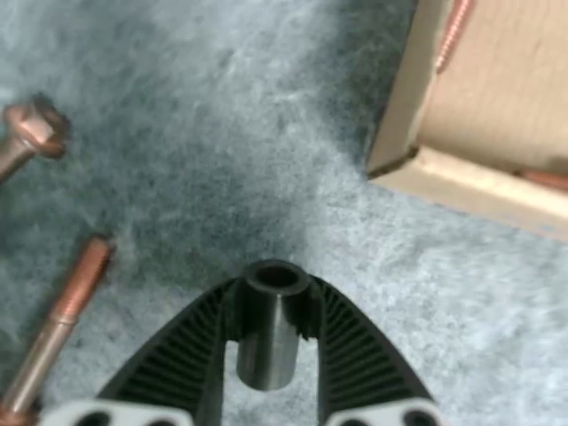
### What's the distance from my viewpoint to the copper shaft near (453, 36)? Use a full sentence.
Relative to the camera, the copper shaft near (453, 36) sits at a depth of 11.8 cm.

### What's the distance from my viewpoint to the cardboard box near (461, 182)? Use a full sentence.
Relative to the camera, the cardboard box near (461, 182) sits at a depth of 8.0 cm.

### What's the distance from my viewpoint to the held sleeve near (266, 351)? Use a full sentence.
Relative to the camera, the held sleeve near (266, 351) sits at a depth of 10.8 cm.

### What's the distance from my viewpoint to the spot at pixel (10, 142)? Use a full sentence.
Relative to the camera, the spot at pixel (10, 142) sits at a depth of 12.1 cm.

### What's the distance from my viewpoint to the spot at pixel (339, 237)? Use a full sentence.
Relative to the camera, the spot at pixel (339, 237) sits at a depth of 13.0 cm.

